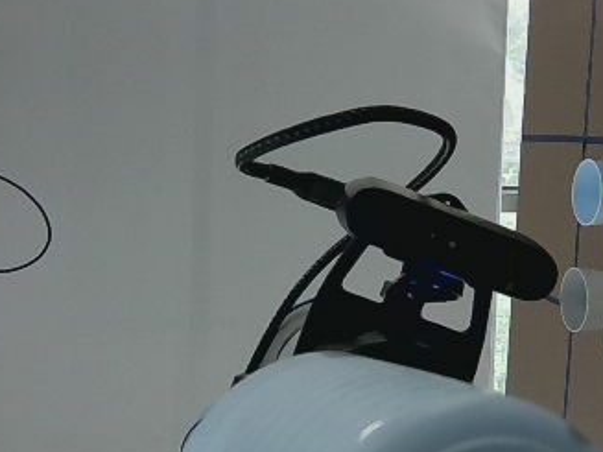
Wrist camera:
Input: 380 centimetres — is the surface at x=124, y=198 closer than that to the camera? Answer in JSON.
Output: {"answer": true}
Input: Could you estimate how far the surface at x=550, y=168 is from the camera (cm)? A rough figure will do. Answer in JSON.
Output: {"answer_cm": 127}
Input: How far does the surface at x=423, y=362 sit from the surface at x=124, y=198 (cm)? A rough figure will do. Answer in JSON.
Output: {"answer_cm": 203}
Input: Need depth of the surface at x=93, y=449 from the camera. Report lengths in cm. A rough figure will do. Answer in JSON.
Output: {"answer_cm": 237}
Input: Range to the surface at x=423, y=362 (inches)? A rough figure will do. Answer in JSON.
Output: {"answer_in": 12}
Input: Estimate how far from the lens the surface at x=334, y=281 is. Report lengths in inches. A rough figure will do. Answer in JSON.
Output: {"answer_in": 15}
